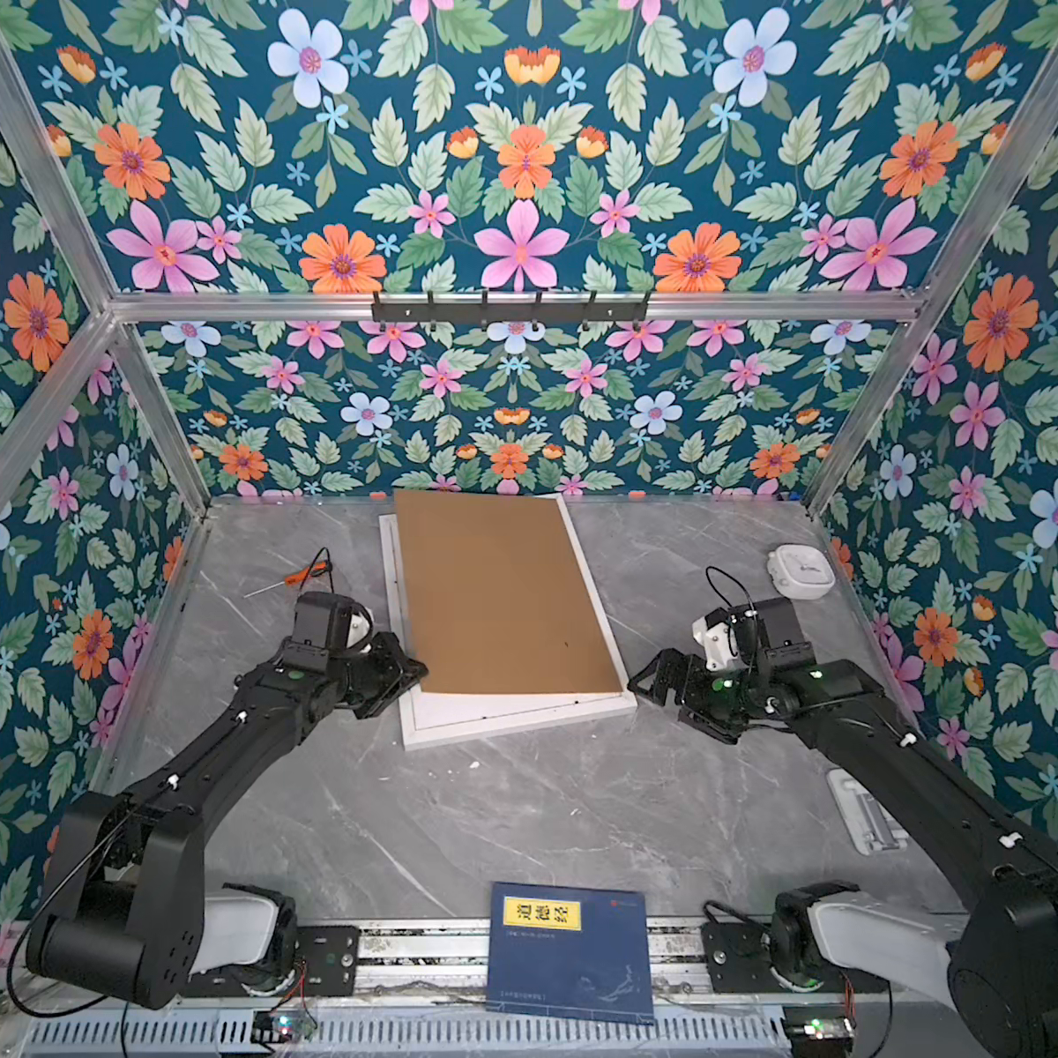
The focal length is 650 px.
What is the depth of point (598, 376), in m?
1.062
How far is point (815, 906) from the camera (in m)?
0.640
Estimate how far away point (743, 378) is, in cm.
106.5
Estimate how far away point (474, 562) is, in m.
1.100
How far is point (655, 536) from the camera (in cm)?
117.4
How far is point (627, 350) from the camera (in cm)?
101.9
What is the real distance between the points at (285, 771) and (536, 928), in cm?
39.1
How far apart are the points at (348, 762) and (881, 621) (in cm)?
89.3
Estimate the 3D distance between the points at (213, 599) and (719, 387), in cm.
92.0
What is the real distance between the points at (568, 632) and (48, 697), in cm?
72.8
